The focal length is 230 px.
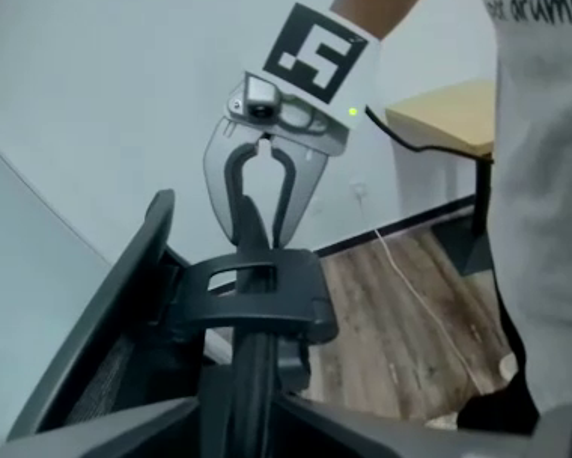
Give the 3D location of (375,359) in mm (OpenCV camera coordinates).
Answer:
(401, 512, 856)

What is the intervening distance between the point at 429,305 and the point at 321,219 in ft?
2.21

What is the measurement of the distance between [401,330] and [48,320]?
4.922 ft

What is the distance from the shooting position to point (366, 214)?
1.30 meters

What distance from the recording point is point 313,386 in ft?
2.77

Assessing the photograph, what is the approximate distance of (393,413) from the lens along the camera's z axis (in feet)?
2.16

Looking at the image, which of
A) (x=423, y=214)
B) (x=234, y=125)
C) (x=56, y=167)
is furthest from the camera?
(x=423, y=214)

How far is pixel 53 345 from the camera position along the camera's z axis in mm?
501

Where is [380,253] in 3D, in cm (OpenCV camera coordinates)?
(53.3, 12.3, 130.7)

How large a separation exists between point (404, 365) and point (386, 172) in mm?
881

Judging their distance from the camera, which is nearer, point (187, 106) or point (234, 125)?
point (234, 125)

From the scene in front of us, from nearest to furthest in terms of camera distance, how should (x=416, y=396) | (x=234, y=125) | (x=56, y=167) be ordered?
(x=234, y=125) → (x=416, y=396) → (x=56, y=167)

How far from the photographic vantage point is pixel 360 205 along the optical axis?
126.8 cm

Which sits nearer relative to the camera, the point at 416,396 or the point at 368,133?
the point at 416,396

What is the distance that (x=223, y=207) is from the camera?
213mm

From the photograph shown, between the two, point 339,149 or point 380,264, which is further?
point 380,264

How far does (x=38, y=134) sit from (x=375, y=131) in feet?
5.31

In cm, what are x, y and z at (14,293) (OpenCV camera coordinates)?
(-100.0, 17.0, 44.4)

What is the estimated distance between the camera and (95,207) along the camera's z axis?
3.227ft

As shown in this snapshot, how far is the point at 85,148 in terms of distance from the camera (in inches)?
32.96

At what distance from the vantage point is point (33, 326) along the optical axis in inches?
18.31

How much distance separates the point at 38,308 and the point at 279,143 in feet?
3.46

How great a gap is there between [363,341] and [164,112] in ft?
4.28
